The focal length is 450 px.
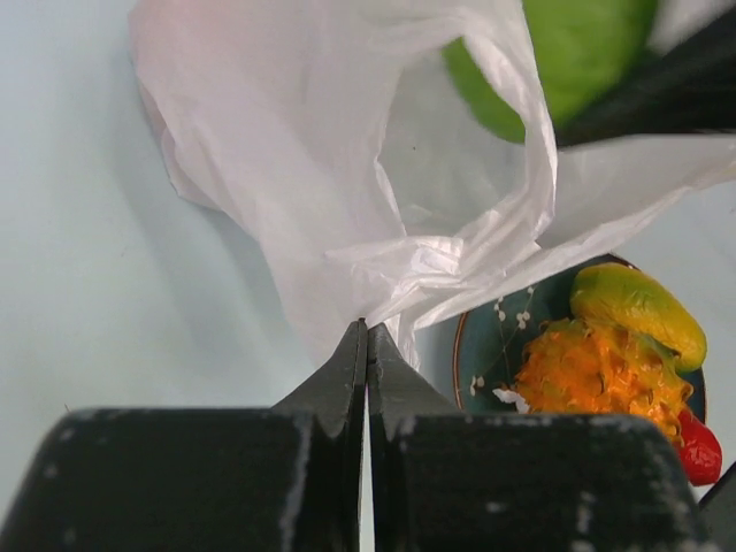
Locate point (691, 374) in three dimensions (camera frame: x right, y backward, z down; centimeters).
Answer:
(25.7, -36.2, 8.1)

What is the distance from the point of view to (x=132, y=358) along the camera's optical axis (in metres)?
0.310

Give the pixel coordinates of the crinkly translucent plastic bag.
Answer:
[345,173]

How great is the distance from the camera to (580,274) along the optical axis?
0.356m

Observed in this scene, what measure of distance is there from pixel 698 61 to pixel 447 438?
0.152 metres

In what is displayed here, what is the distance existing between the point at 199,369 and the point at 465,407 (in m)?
0.186

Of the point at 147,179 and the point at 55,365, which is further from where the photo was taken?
the point at 147,179

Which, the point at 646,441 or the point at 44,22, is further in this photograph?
the point at 44,22

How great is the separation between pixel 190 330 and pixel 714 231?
1.614 feet

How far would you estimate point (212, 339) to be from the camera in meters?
0.324

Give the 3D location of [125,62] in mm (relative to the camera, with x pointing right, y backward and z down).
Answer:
(-196, -368, -169)

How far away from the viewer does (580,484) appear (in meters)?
0.034

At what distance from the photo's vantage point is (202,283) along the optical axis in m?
0.333

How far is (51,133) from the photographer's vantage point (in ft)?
1.118

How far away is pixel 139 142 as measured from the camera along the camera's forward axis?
35.2 centimetres

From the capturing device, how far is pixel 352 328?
142 mm

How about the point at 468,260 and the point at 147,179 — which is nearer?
the point at 468,260

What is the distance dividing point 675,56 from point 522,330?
255 millimetres
